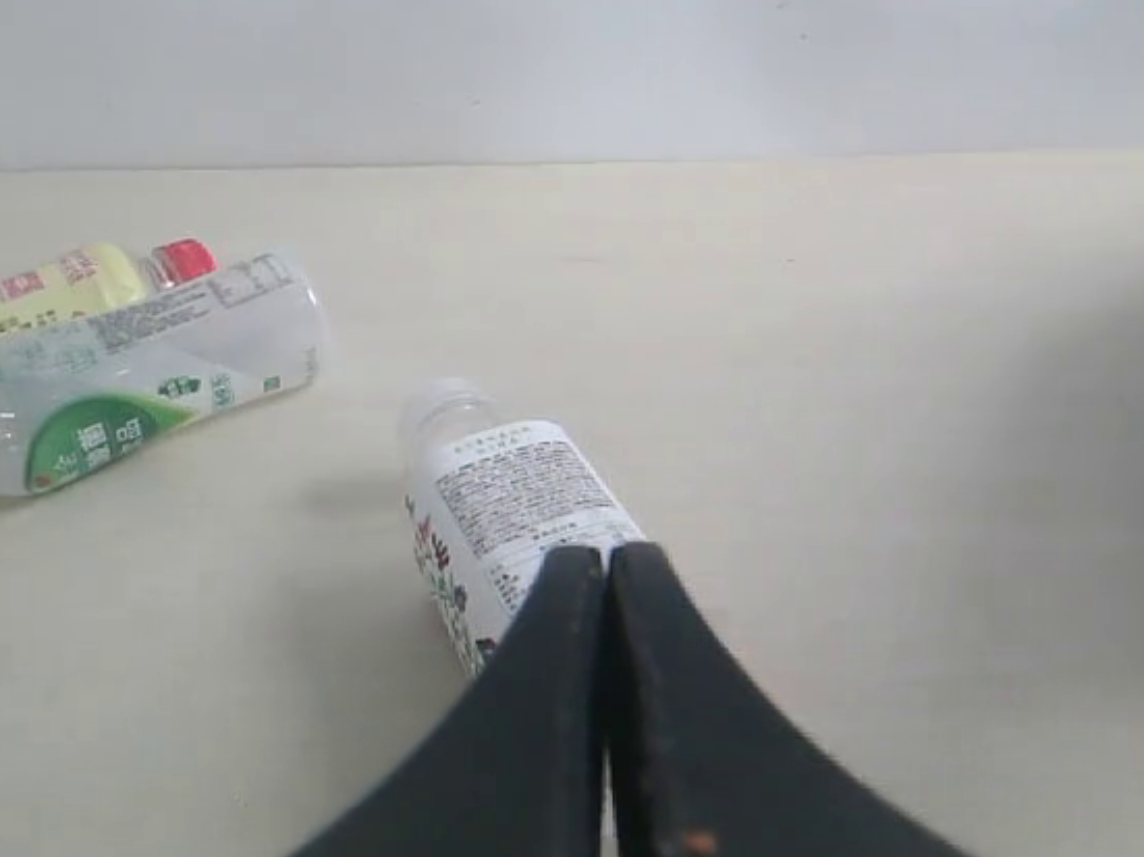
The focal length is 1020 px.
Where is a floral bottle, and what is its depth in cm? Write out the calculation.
Pixel: (482, 503)
Edges: (418, 561), (567, 438)
Span in the image = √((567 − 418)² + (561 − 438)²) = 193 px
True span ≈ 6.3 cm
Depth = focal length × true span ÷ span in the image = 1020 × 6.3 ÷ 193 = 33.3 cm
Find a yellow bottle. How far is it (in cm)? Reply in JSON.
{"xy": [46, 289], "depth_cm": 45.3}
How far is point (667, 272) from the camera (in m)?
0.567
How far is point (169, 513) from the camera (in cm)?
40.9
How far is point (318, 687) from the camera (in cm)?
33.9
